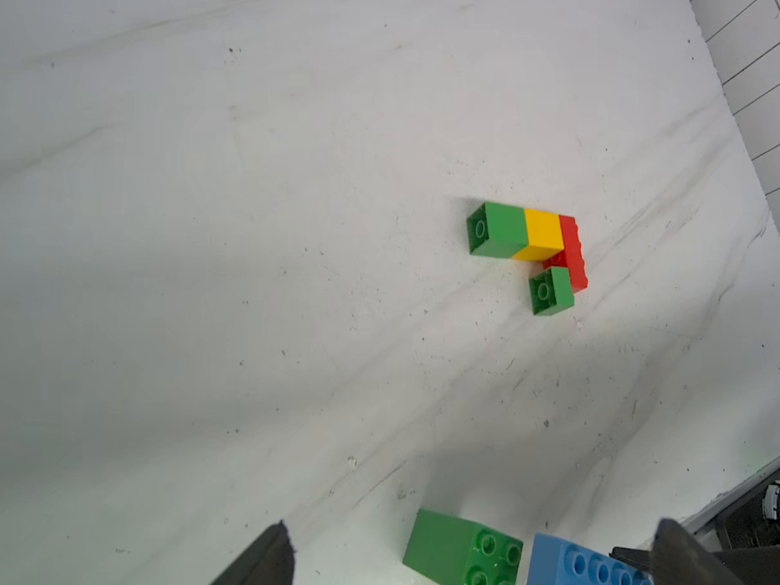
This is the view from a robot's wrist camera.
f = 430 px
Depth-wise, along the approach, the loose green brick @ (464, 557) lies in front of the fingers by 78 mm.
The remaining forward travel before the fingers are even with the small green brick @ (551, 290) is 265 mm.
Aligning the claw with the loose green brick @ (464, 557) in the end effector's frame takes 5 mm to the right and 124 mm down.
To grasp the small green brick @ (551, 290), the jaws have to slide right.
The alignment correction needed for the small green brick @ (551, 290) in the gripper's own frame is 83 mm to the right and 75 mm down.
